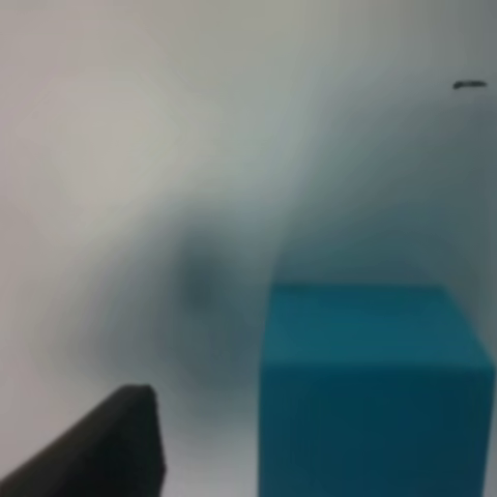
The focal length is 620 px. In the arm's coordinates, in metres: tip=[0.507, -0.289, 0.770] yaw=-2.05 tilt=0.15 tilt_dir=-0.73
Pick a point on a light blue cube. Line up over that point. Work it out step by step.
Light blue cube: pixel (373, 383)
Going straight down, the gripper lands at: (353, 412)
Gap right in the picture ≈ 0.003 m
Gap up in the picture ≈ 0.012 m
Picture right, in the arm's axes = (cos(yaw), sin(yaw)) = (cos(-2.05), sin(-2.05)) = (-0.461, -0.887)
Picture up, in the arm's axes = (-sin(yaw), cos(yaw)) = (0.887, -0.461)
Move = gap right · picture right + gap up · picture up = 0.003 · (-0.461, -0.887) + 0.012 · (0.887, -0.461) = (0.009, -0.008) m
Target = tip + move = (0.507, -0.289) + (0.009, -0.008) = (0.516, -0.297) m
Distance to move = √(0.009² + (-0.008)²) = 0.012 m
Lined up before the move (within 0.02 m)? 0.012 < 0.02, so yes
